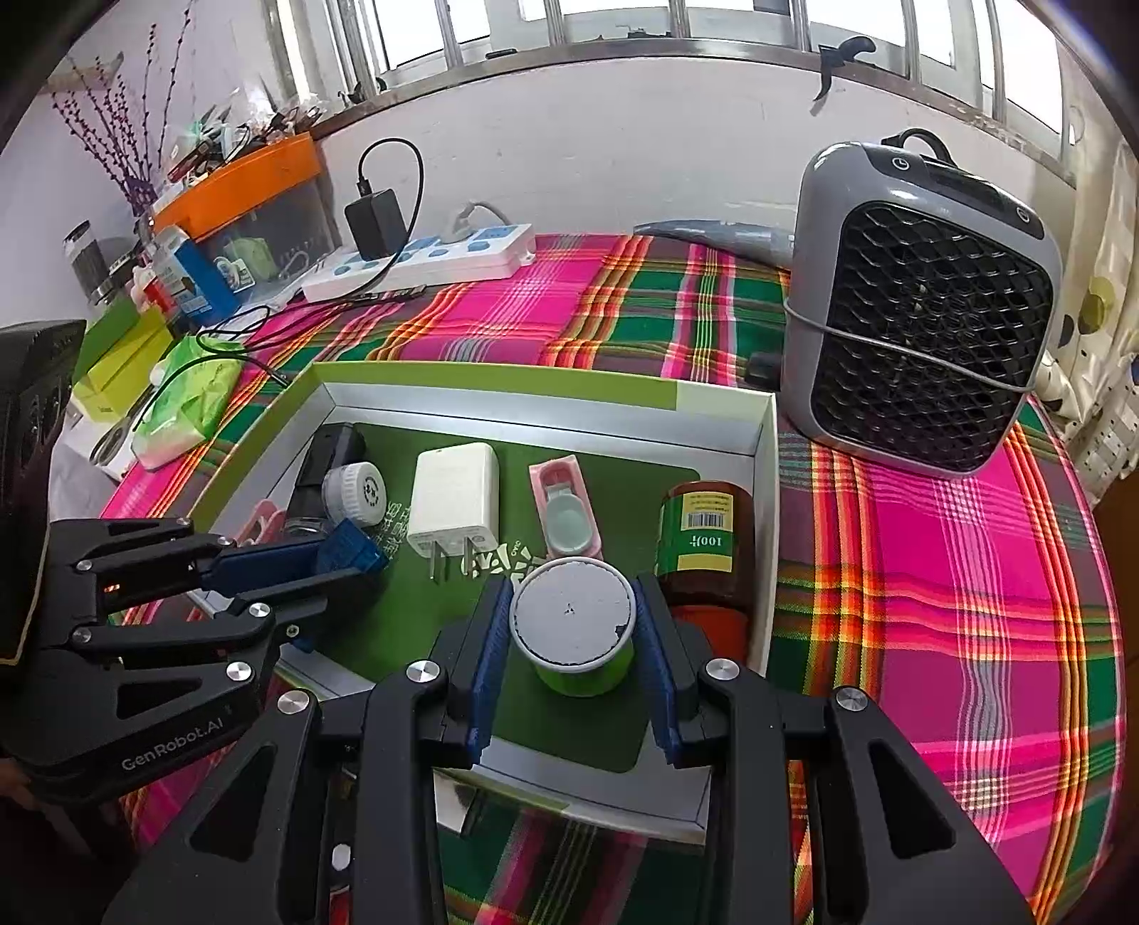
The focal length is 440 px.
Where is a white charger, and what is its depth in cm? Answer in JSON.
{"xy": [453, 518], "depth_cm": 15.0}
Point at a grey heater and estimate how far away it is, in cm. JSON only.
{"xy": [888, 351], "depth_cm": 12.1}
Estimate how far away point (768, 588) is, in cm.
10.4
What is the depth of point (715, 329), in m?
0.244
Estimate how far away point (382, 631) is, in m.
0.145
